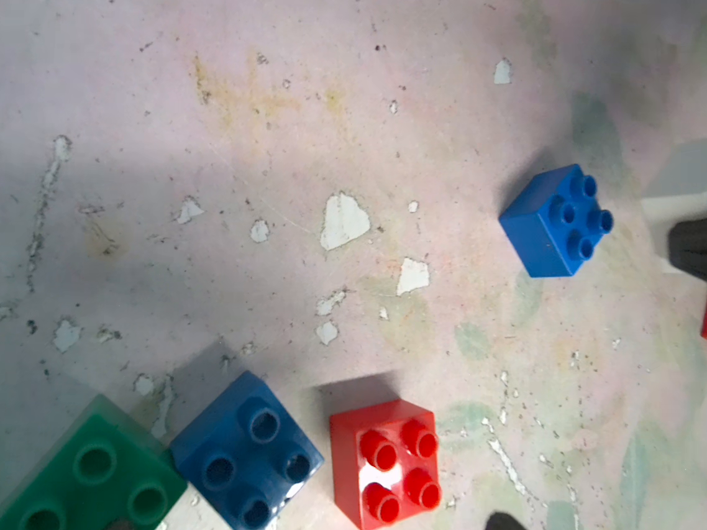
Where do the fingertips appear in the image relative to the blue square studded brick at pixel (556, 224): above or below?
below

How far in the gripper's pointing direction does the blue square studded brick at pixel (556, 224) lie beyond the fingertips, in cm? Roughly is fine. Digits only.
9

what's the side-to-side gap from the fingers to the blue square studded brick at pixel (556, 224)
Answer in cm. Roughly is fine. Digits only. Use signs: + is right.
9

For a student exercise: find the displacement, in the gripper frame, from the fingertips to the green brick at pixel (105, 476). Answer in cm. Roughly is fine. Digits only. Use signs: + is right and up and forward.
(-5, 1, 1)

